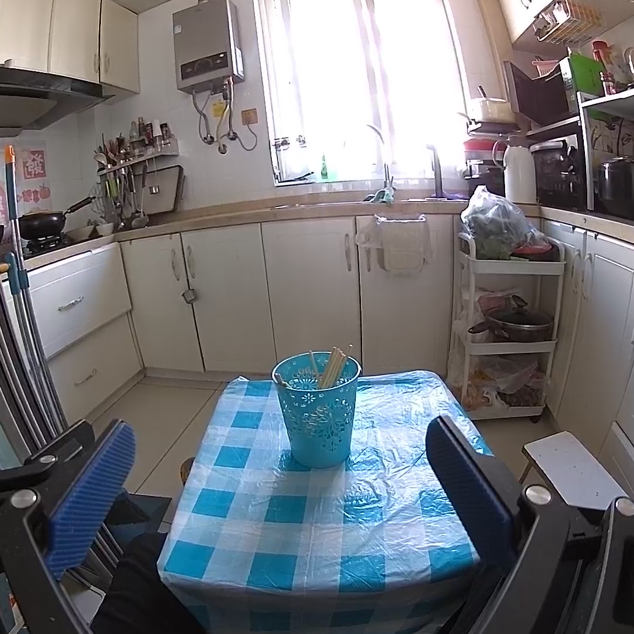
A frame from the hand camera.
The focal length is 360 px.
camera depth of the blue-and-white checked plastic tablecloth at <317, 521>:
44.1 centimeters.
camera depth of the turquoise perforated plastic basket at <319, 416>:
50.6 centimeters.
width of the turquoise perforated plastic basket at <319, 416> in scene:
11.1 centimeters.
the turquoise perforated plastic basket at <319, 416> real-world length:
19.6 centimeters.
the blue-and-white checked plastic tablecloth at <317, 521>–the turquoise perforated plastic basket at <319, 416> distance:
15.4 centimeters.
